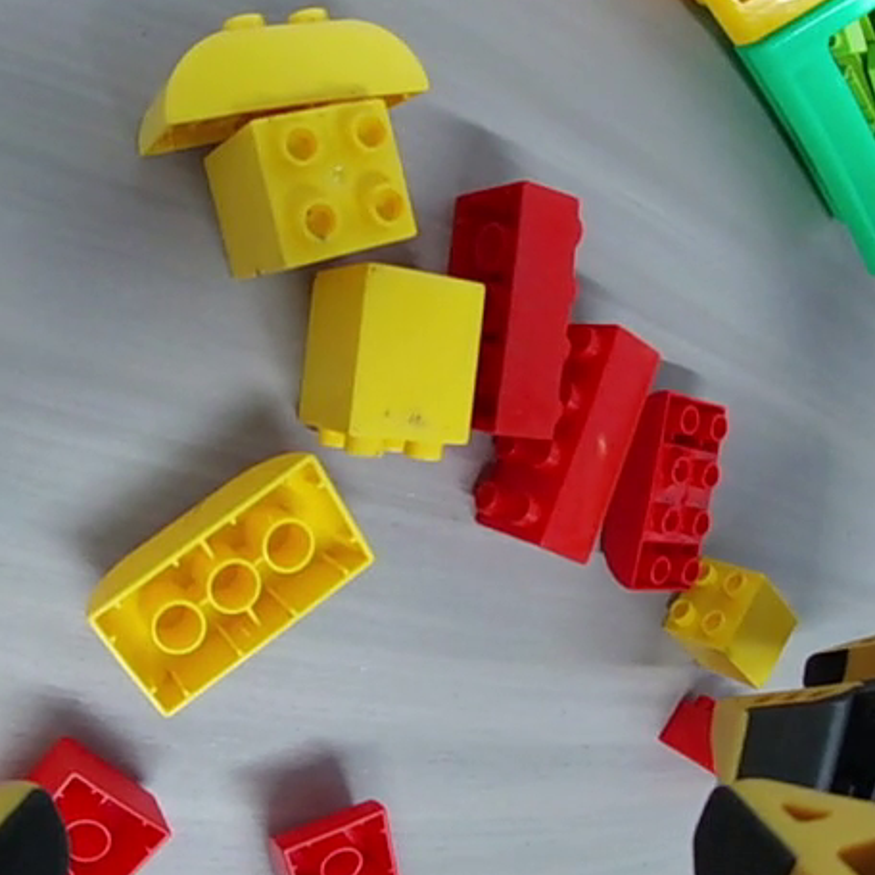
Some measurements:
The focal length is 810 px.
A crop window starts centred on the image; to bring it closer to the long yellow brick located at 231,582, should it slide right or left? Left
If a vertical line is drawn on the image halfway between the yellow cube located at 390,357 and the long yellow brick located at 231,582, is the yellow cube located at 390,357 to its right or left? Right
